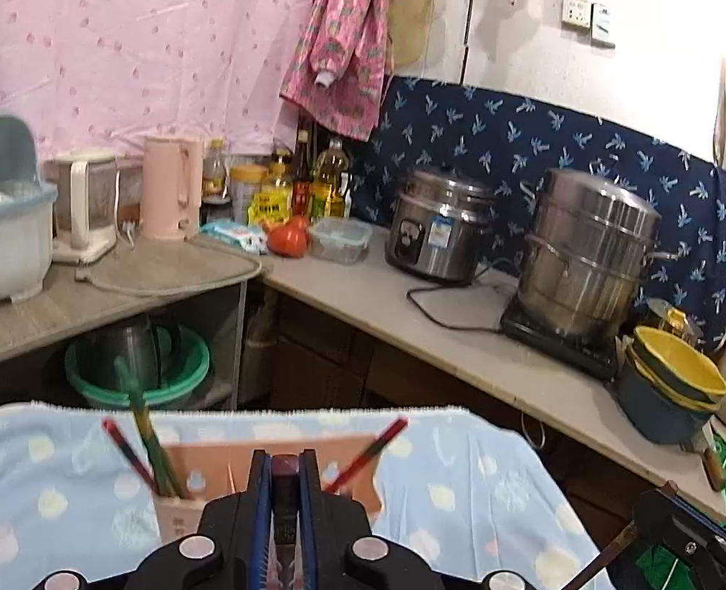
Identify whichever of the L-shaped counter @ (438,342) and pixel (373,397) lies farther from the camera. Pixel (373,397)
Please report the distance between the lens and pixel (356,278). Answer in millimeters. 1033 millimeters
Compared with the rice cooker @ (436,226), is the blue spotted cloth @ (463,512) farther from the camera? No
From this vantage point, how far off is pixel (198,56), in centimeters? 98.8 centimeters
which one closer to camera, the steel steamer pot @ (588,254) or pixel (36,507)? Pixel (36,507)
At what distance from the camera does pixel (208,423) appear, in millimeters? 519 millimeters
